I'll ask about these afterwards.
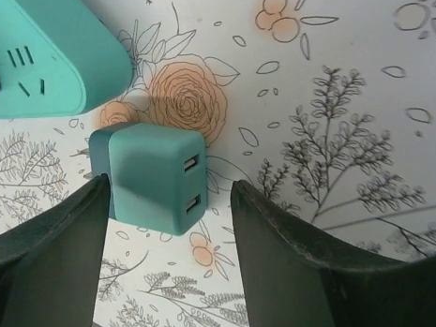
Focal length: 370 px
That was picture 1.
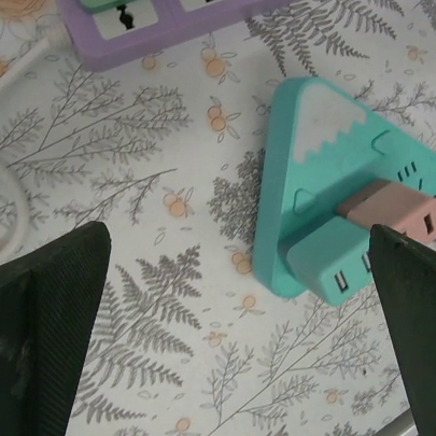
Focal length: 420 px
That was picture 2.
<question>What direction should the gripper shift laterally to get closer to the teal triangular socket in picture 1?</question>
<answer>left</answer>
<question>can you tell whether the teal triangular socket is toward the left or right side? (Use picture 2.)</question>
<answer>right</answer>
